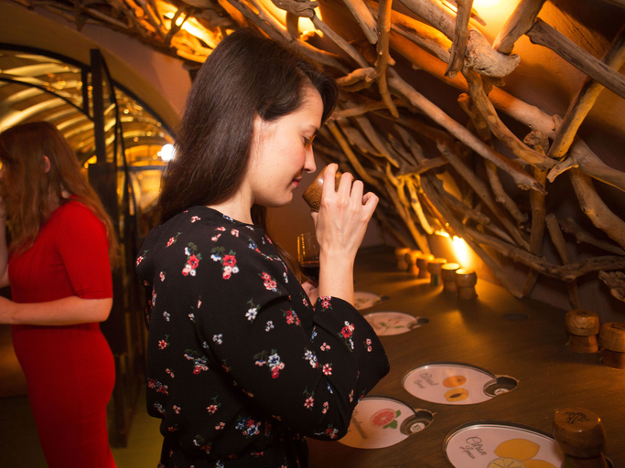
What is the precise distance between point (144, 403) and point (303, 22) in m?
2.63

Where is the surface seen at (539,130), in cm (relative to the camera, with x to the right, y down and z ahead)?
(59, -27, 113)

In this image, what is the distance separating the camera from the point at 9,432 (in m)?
2.52

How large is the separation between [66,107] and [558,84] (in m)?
6.90

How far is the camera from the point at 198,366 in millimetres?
588

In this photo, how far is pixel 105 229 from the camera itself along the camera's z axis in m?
1.32

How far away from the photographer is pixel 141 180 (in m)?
4.20

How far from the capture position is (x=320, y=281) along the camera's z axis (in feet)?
2.29

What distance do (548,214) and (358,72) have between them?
0.81 m

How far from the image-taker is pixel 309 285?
92 cm

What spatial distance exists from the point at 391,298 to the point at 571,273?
2.56 feet

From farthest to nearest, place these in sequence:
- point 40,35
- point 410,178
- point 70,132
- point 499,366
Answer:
point 70,132, point 40,35, point 410,178, point 499,366

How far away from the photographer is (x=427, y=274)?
2.33 m

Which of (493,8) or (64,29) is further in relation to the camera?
(64,29)

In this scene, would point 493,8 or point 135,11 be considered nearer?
point 493,8

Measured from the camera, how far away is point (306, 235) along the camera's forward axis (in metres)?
1.15

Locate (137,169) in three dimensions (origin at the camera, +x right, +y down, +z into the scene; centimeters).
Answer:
(-174, -64, 418)

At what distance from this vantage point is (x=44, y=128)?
1.33m

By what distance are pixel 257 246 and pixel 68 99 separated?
361cm

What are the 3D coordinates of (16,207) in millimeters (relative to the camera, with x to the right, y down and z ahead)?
(-886, -81, 1252)

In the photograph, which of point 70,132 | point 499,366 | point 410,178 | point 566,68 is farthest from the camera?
point 70,132

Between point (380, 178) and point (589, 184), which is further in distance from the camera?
point (380, 178)

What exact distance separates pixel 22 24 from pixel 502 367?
10.0ft
